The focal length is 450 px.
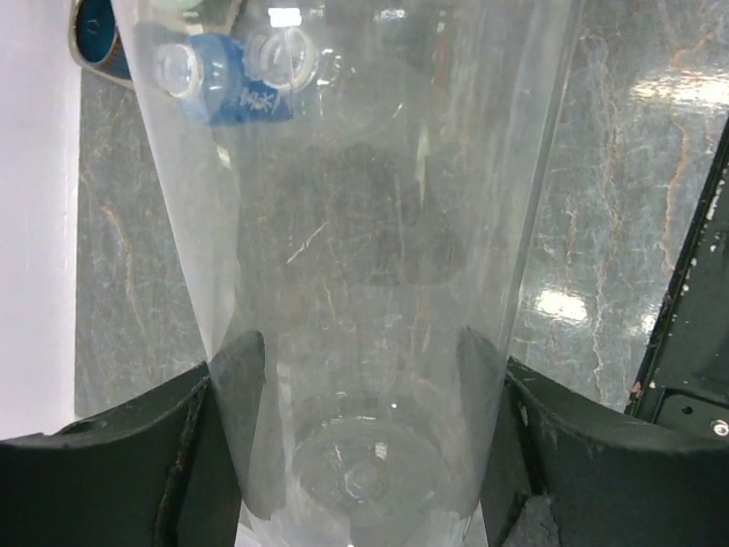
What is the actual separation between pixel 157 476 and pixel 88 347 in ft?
2.342

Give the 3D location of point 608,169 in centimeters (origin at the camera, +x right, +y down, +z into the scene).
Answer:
(17.9, -7.6, 32.7)

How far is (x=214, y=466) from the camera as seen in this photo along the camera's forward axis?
96mm

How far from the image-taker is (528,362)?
14.70 inches

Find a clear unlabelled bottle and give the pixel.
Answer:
(363,229)

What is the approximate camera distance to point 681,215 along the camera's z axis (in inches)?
12.21

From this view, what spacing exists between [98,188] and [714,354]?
69.6cm

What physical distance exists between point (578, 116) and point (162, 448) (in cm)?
35.2

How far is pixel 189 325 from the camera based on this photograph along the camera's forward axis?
0.561 metres

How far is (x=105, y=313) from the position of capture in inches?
25.21

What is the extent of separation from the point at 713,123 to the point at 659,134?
0.030 m

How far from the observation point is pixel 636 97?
31.3 centimetres

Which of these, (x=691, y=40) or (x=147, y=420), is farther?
(x=691, y=40)

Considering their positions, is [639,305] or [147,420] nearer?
[147,420]

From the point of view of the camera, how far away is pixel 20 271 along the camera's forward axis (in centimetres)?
61.6

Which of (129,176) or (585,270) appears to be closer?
(585,270)

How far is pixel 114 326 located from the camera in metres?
0.634

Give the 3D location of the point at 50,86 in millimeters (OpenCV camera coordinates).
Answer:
(-413, -245, 593)
